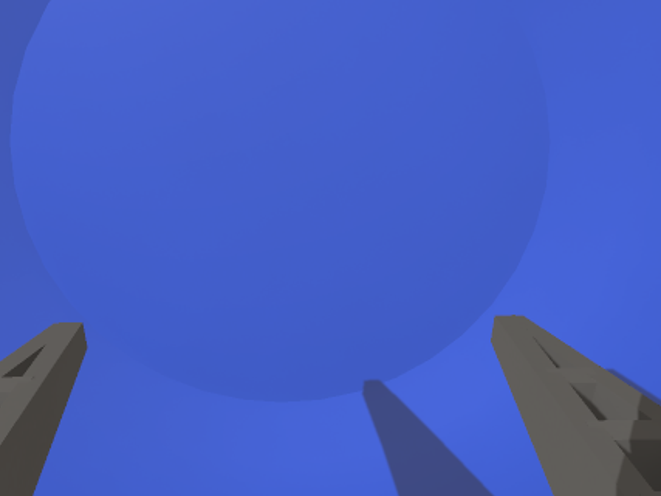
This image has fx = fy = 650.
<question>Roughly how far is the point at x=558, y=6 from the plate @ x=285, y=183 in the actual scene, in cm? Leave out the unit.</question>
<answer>7.3</answer>
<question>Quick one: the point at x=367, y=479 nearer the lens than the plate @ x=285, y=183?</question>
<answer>no</answer>
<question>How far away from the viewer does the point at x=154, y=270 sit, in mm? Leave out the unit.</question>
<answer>171</answer>
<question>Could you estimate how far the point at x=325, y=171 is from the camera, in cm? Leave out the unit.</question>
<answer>16.2</answer>
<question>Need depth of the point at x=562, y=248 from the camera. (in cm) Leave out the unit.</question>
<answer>17.1</answer>
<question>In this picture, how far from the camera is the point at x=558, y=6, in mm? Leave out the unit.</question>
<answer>147</answer>
